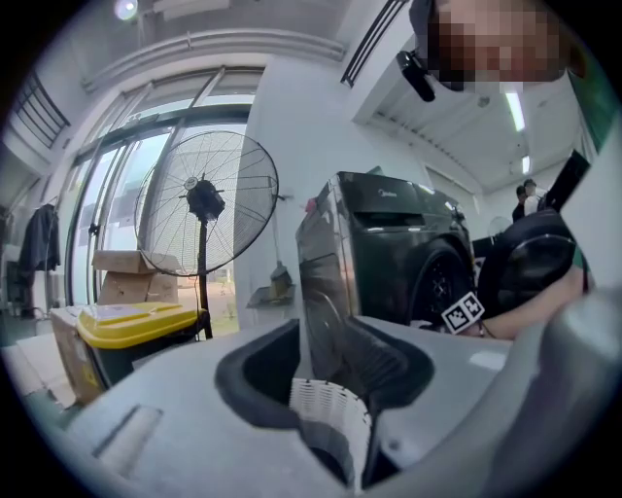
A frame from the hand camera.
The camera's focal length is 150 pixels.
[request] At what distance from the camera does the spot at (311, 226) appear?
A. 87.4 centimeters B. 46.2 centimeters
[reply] B
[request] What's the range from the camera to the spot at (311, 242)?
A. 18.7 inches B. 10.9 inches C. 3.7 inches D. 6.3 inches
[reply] A
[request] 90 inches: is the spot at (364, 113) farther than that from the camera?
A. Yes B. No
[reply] B
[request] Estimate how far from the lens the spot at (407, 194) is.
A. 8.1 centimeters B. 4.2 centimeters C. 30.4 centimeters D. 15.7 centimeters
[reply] C
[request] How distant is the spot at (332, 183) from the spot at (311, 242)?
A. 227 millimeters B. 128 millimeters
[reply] A
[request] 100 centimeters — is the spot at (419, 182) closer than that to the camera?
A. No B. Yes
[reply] A
